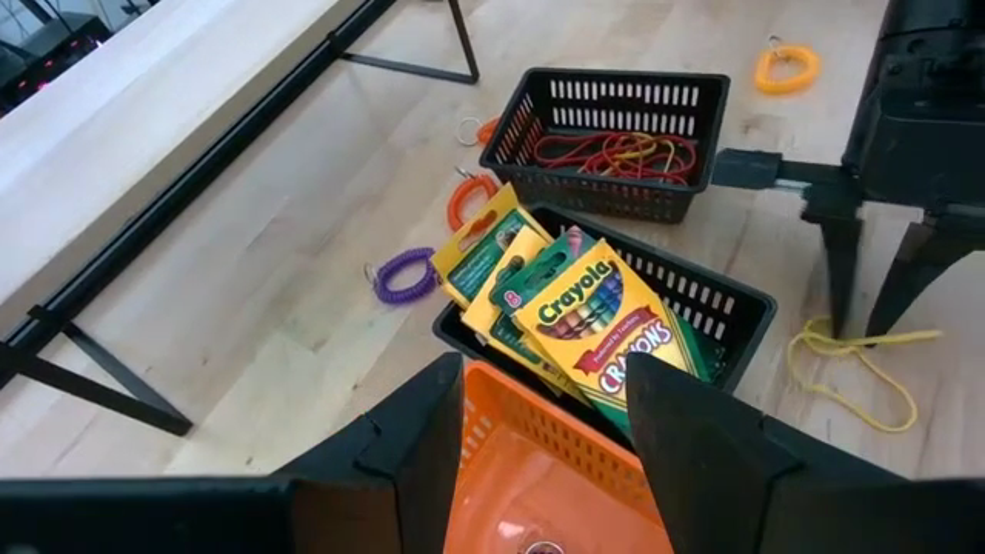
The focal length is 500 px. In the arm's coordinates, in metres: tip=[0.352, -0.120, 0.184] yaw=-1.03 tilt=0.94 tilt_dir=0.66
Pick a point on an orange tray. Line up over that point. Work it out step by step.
Orange tray: pixel (539, 485)
Where the gripper would land: (576, 507)
Gap right in the picture ≈ -0.020 m
Gap up in the picture ≈ 0.012 m
Picture right, in the arm's axes = (cos(yaw), sin(yaw)) = (cos(-1.03), sin(-1.03)) = (0.515, -0.857)
Picture up, in the arm's axes = (-sin(yaw), cos(yaw)) = (0.857, 0.515)
Move = gap right · picture right + gap up · picture up = -0.020 · (0.515, -0.857) + 0.012 · (0.857, 0.515) = (0.000, 0.023) m
Target = tip + move = (0.352, -0.120) + (0.000, 0.023) = (0.352, -0.097) m
Distance to move = √(0.000² + 0.023²) = 0.023 m
Lined up before moving (within 0.02 m)? 0.023 ≥ 0.02, so no
